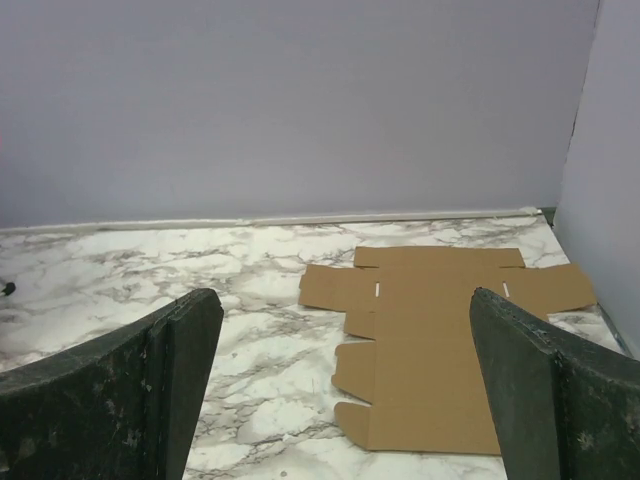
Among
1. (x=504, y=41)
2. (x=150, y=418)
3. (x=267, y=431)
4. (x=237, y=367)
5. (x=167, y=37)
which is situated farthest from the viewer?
(x=167, y=37)

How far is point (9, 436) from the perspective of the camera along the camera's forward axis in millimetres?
64

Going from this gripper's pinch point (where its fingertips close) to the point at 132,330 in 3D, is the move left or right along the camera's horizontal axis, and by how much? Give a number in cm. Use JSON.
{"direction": "left", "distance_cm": 5.2}

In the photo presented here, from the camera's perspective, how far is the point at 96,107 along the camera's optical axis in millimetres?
714

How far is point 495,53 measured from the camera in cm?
60.1

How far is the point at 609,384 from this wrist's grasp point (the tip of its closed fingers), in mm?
93

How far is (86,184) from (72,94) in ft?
0.535

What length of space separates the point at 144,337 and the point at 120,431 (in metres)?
0.020

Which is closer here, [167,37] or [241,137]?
[167,37]

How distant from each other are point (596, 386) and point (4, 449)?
89 mm

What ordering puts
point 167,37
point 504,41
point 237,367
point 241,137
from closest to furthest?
point 237,367, point 504,41, point 167,37, point 241,137

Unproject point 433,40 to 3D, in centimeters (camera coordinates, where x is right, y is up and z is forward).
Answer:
(16.1, 28.2, 60.1)

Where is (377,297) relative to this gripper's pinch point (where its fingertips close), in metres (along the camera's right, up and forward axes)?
(0.071, -0.059, 0.441)

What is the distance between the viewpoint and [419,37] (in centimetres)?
60.0

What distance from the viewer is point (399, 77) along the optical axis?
0.635 metres

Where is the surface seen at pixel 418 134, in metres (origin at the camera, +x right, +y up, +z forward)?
(0.158, 0.168, 0.683)

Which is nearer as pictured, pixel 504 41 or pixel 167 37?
pixel 504 41

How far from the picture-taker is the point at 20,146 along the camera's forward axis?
0.770 meters

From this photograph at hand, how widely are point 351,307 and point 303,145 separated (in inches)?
11.35

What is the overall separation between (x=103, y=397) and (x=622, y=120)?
628 millimetres

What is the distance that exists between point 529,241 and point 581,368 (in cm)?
64.4

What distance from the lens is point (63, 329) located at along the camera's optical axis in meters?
0.613

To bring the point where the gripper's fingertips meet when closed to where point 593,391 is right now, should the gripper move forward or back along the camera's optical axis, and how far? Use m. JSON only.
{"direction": "back", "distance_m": 0.082}

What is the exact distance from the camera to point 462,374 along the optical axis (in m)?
0.472

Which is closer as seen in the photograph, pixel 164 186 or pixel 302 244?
pixel 302 244

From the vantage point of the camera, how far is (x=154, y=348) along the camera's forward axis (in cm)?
10.5

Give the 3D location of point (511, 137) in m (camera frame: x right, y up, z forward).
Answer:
(0.307, 0.164, 0.669)
